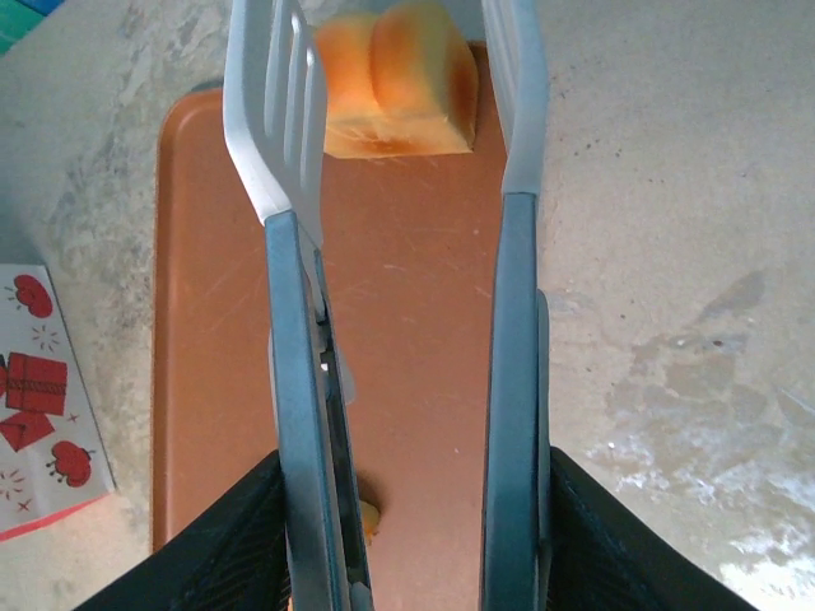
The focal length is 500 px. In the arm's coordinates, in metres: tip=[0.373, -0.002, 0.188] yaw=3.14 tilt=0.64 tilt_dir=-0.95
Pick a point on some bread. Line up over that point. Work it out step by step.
Bread: pixel (400, 69)
Where the gripper would land: (555, 370)
Offset right in the image ≈ -0.050 m
Offset up in the image ≈ 0.135 m
Image right, in the arm's axes = (cos(yaw), sin(yaw)) = (cos(3.14), sin(3.14)) = (-1.000, 0.002)
Image up, in the arm's axes = (-sin(yaw), cos(yaw)) = (-0.002, -1.000)
Move = offset right × image right + offset up × image up = -0.050 × (-1.000, 0.002) + 0.135 × (-0.002, -1.000) = (0.050, -0.135) m
New position = tip + move = (0.373, -0.002) + (0.050, -0.135) = (0.423, -0.137) m
Length of the move = √(0.050² + (-0.135)²) = 0.144 m
Lined up already (within 0.02 m)? 0.144 ≥ 0.02, so no
